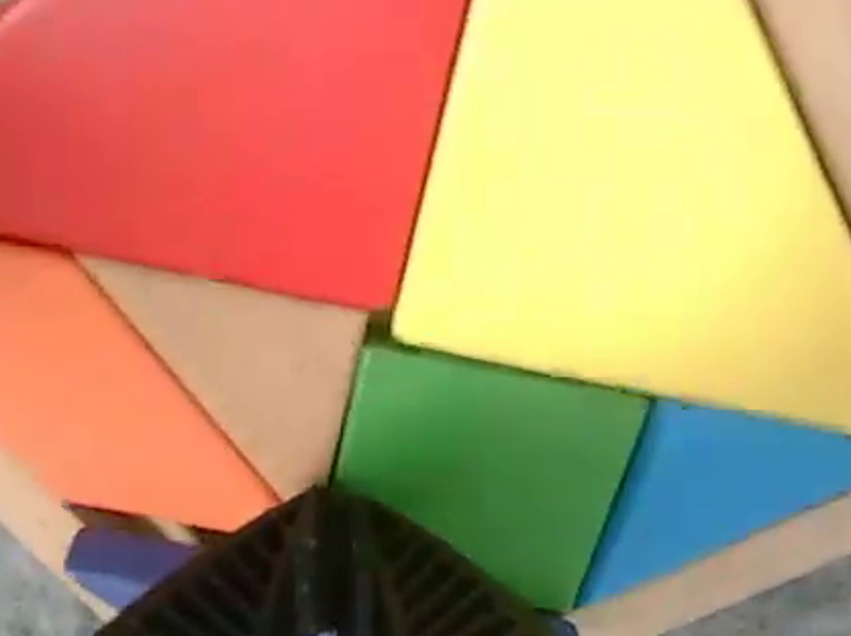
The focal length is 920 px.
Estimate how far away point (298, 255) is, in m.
0.110
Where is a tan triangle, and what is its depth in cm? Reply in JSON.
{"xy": [245, 347], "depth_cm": 11.6}
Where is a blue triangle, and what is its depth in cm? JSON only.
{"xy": [717, 478], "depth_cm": 12.1}
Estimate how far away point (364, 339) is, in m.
0.115
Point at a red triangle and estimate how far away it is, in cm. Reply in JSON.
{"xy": [186, 92], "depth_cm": 10.2}
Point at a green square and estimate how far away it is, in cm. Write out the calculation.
Pixel: (490, 469)
Opposite edges: (342, 447), (611, 505)
Size in the image = √((611 − 342)² + (505 − 447)²) = 275 px
True size ≈ 3.7 cm
Depth = focal length × true size ÷ size in the image = 920 × 3.7 ÷ 275 = 12.4 cm
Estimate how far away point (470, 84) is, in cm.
10.1
